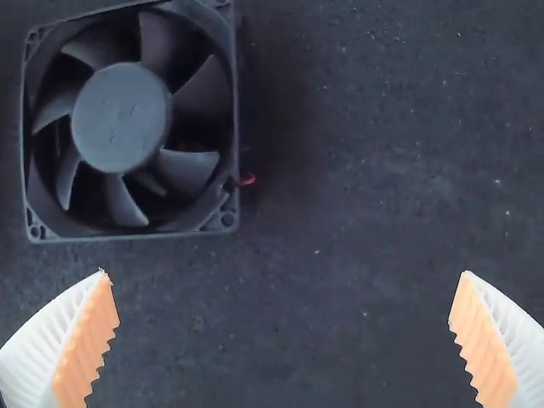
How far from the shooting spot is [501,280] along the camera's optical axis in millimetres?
204

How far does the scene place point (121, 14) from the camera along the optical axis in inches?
6.32

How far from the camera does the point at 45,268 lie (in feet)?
0.683

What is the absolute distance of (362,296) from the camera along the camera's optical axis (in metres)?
0.207

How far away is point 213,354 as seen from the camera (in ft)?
0.697

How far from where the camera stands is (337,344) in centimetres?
21.0

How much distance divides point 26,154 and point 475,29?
208 mm

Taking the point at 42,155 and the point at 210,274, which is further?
the point at 210,274

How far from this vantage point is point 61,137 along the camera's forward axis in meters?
0.172

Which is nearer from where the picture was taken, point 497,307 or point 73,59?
point 497,307

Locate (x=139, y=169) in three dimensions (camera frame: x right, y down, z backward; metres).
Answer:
(-0.052, -0.017, -0.170)

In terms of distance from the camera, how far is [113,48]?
166mm

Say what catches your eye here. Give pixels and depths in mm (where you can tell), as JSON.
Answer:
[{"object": "short red wire", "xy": [246, 179]}, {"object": "fan", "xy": [127, 122], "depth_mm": 166}]

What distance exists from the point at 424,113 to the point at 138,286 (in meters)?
0.152

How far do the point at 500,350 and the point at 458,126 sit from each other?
12.5 centimetres

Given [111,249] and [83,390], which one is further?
[111,249]

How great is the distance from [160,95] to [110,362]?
137 mm

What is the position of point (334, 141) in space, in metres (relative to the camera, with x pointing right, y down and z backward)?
(0.024, -0.031, -0.197)
